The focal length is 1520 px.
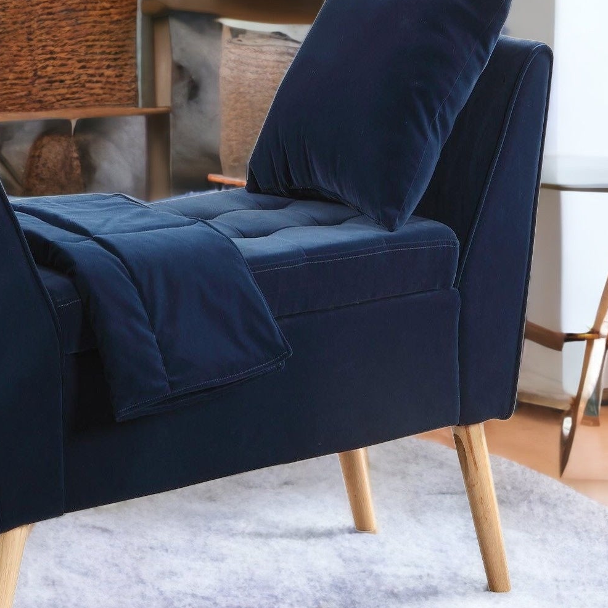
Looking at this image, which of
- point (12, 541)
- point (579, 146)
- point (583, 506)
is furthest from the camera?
point (579, 146)

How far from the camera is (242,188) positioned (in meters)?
2.55

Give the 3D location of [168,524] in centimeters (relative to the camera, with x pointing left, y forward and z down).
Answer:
(24, 264, 38)

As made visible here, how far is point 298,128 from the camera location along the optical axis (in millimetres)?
2400

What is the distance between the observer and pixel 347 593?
7.80 feet

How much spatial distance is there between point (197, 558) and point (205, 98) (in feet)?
5.83

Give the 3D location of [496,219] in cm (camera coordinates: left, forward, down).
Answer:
(-28, 227, -13)

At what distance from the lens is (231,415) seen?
79.9 inches

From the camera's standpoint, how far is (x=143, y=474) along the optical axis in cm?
197

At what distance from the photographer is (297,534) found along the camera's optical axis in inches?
103

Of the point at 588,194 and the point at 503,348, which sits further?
the point at 588,194

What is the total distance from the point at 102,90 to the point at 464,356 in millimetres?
1978

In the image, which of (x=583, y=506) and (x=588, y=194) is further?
(x=588, y=194)

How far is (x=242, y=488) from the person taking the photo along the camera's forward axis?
2.83m

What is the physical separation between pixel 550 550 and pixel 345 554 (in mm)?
336

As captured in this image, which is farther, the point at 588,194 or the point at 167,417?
the point at 588,194

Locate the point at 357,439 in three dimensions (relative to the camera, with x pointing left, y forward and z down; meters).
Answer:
(-0.08, 2.20, 0.19)

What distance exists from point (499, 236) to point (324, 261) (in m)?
0.32

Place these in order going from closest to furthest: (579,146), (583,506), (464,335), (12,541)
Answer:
(12,541), (464,335), (583,506), (579,146)

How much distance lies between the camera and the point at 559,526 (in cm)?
263

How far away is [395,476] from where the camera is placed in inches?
114

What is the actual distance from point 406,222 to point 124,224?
43 centimetres

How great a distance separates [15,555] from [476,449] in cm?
77
